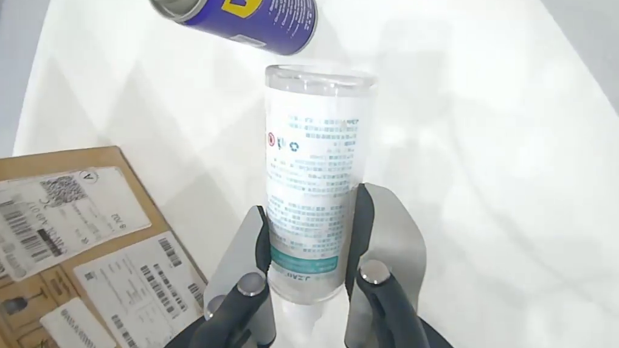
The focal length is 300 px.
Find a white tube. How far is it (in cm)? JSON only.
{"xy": [318, 115], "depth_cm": 8.7}
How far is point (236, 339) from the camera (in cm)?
7.3
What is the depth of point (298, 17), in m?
0.168
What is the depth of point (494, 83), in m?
0.158
